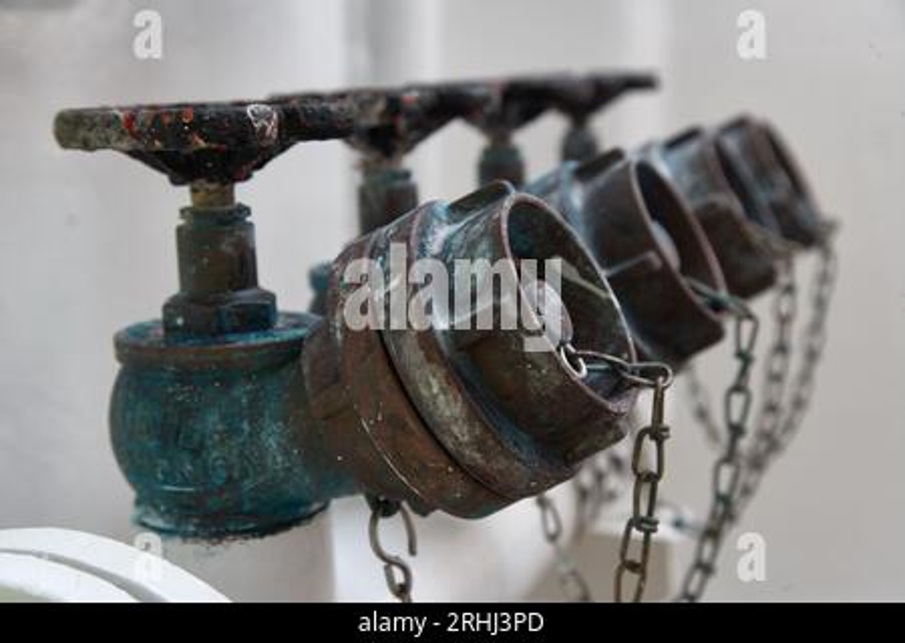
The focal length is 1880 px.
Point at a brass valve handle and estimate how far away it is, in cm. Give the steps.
Position in the image: (202, 135)
Opposite edges: (57, 137), (350, 131)
Size in the image = sqrt((350 - 57)^2 + (137 - 131)^2) = 293 px
Actual size ≈ 12.8 cm
Distance = focal length * actual size / size in the image = 1880 * 12.8 / 293 = 82.1 cm
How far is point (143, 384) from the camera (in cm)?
85.9
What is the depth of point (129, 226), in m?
0.973
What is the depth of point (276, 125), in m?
0.833
